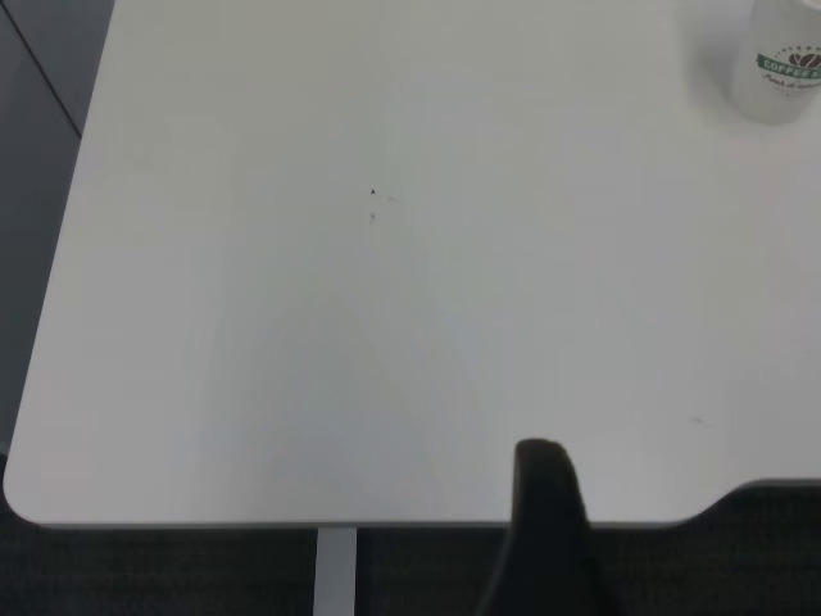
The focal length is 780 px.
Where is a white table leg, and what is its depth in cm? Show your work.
Pixel: (335, 583)
Edge pixels: (316, 571), (355, 572)
Span in pixels = √((355 - 316)² + (572 - 571)²) = 39 px
Physical span ≈ 6.2 cm
Depth = focal length · physical span / span in pixels = 780 · 6.2 / 39 = 124.0 cm
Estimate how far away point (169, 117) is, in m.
0.631
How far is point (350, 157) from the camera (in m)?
0.611
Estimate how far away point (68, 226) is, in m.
0.590
